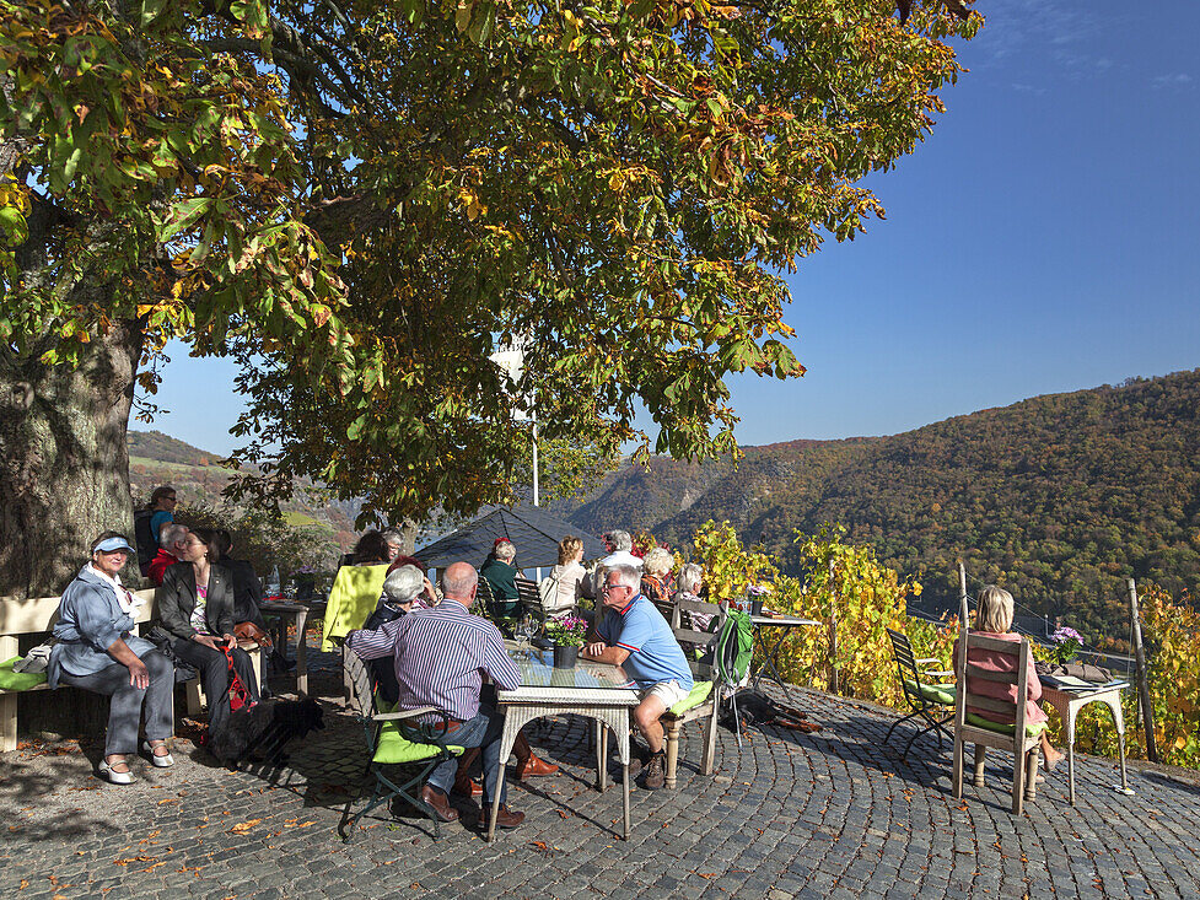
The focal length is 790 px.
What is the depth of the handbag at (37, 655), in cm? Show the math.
Endpoints: (13, 670), (55, 639)
Physical size ≈ 32.9 cm
Apparent size = √((55 − 13)² + (670 − 639)²) = 52 px
Distance from the camera = focal length × physical size / apparent size = 790 × 32.9 / 52 = 499.8 cm
